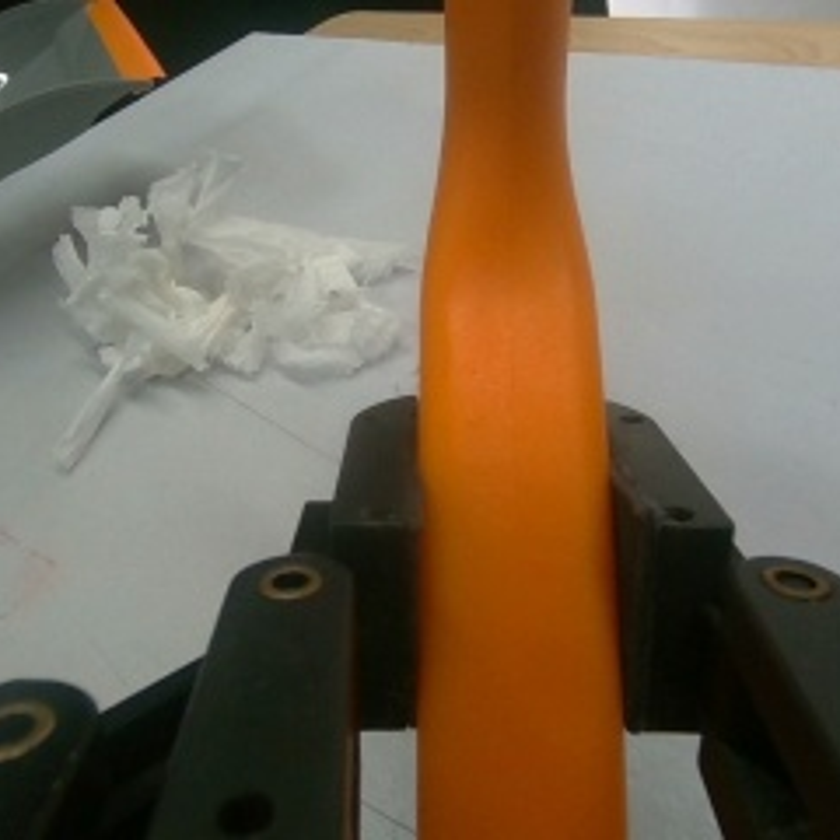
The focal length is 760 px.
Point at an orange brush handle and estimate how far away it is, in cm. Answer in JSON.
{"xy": [519, 670], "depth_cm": 7.8}
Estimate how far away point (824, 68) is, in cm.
36.3
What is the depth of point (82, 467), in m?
0.291
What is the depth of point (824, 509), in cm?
20.0
